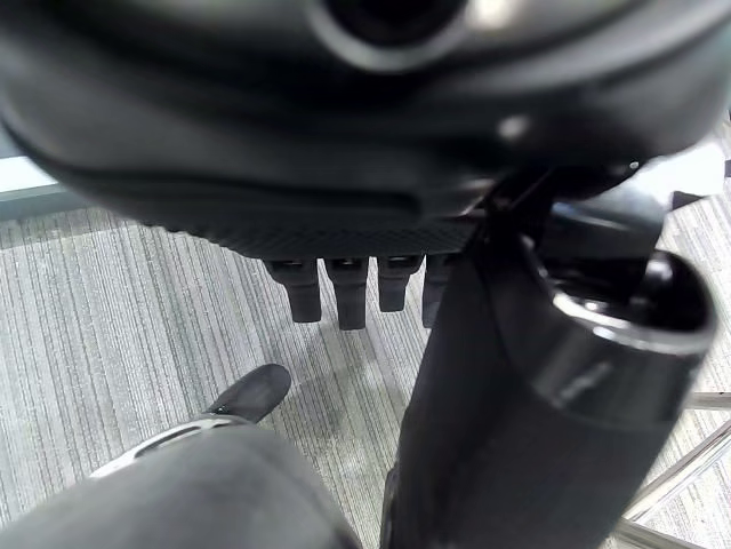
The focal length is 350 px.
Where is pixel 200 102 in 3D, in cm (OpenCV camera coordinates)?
(-2.4, -2.5, 4.6)

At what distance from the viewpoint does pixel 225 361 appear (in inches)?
21.88

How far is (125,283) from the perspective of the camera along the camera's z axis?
52.6 centimetres

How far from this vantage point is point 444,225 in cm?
7.2

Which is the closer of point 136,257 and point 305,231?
point 305,231

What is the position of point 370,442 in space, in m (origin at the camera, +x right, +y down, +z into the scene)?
(-0.019, 0.271, 0.611)

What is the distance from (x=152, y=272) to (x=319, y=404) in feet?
1.11

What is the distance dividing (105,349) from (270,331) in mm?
233

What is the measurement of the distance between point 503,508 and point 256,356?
0.56 m

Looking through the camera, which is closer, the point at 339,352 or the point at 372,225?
the point at 372,225

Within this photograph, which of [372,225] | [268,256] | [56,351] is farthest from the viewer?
[56,351]

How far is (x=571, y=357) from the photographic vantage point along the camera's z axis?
0.156ft

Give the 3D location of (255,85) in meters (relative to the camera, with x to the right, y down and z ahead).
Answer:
(-0.016, -0.026, 0.044)

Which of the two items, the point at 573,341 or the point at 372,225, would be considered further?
the point at 372,225

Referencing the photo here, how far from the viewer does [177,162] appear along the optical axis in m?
0.05

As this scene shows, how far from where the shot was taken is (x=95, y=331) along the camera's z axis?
1.675ft

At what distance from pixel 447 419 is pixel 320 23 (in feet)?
0.21

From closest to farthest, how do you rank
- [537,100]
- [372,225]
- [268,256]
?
1. [537,100]
2. [372,225]
3. [268,256]

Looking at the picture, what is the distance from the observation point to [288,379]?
0.56 meters

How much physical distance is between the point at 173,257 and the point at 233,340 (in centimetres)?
16.2

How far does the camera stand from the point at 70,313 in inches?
19.74

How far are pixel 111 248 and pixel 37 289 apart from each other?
109 millimetres

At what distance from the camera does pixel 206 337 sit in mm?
552
